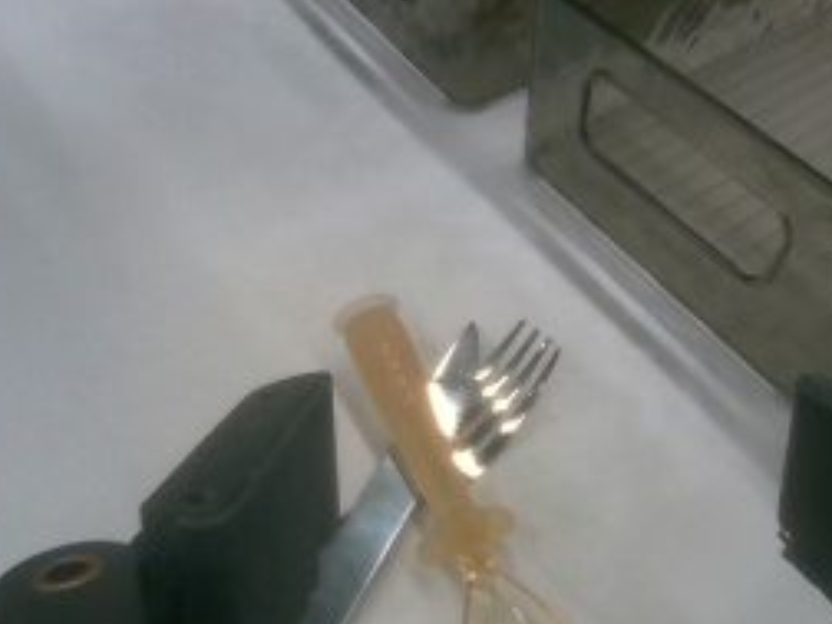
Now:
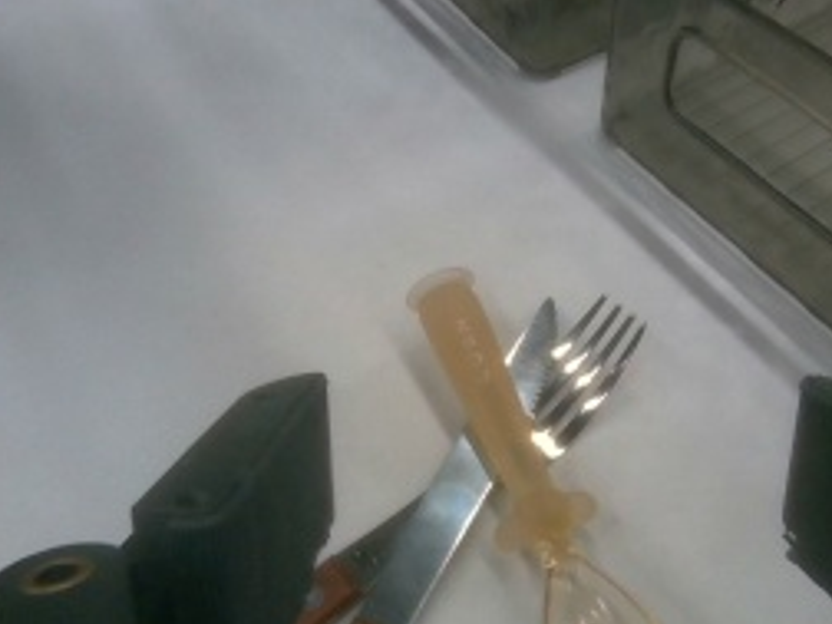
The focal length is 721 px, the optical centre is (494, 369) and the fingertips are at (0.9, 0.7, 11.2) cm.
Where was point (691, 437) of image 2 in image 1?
[605, 455]
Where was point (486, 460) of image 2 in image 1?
[410, 479]
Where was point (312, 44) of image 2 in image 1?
[246, 71]
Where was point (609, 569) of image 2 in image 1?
[526, 580]
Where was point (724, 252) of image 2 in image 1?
[638, 278]
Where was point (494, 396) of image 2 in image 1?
[417, 418]
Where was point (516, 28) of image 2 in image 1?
[443, 61]
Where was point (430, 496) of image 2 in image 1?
[356, 515]
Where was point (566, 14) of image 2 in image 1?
[491, 49]
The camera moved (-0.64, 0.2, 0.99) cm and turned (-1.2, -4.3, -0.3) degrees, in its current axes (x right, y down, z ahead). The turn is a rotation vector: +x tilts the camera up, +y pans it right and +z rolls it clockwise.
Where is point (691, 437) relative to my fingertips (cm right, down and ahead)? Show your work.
Match in image 1: (605, 455)
Lens distortion: small
With the camera's turn undone = (605, 455) rotated by (1.2, 4.3, 0.3) degrees = (660, 442)
Parallax in x = 660 - 691 = -31 px
Pixels from centre = 660 - 494 = 166 px
Depth = (focal length * move right - pixels from centre * move ahead) / parallax = (721 * (-0.64) - 166 * 0.99) / (-31) = (-461.44 - 164.34) / (-31) = -625.78 / (-31) = 20.2 cm
Right of the camera = (x - centre x) * depth / focal length = (691 - 494) * 20.2 / 721 = 5.5 cm
Down from the camera = (y - centre y) * depth / focal length = (437 - 369) * 20.2 / 721 = 1.9 cm
Offset = (right, down, depth) - fingertips = (5.5, 1.9, 20.2) - (0.9, 0.7, 11.2) = (4.6, 1.2, 9.0) cm
Between the fingers? no
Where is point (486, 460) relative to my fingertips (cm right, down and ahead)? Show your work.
Match in image 1: (410, 479)
Lens distortion: small
With the camera's turn undone = (410, 479) rotated by (1.2, 4.3, 0.3) degrees = (464, 463)
Parallax in x = 464 - 486 = -22 px
Pixels from centre = 464 - 494 = -30 px
Depth = (focal length * move right - pixels from centre * move ahead) / parallax = (721 * (-0.64) - (-30) * 0.99) / (-22) = (-461.44 - (-29.7)) / (-22) = -431.74 / (-22) = 19.6 cm
Right of the camera = (x - centre x) * depth / focal length = (486 - 494) * 19.6 / 721 = -0.2 cm
Down from the camera = (y - centre y) * depth / focal length = (460 - 369) * 19.6 / 721 = 2.5 cm
Offset = (right, down, depth) - fingertips = (-0.2, 2.5, 19.6) - (0.9, 0.7, 11.2) = (-1.1, 1.8, 8.4) cm
Between the fingers? no
